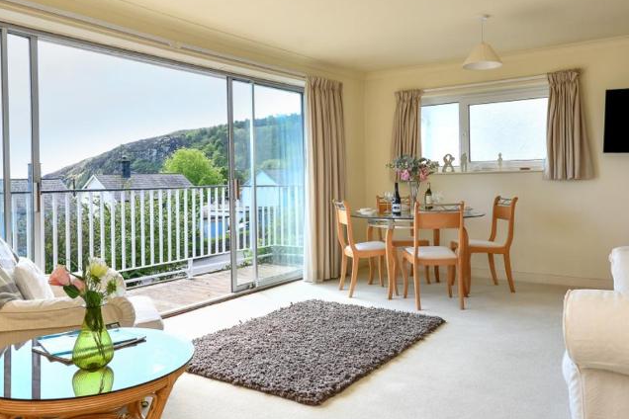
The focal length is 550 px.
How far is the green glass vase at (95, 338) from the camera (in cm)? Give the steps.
Edges: (101, 306), (81, 369)
Physical span ≈ 23.4 cm
Span in pixels = √((101 - 81)² + (369 - 306)²) = 66 px
Distance = focal length × physical span / span in pixels = 550 × 23.4 / 66 = 195.0 cm
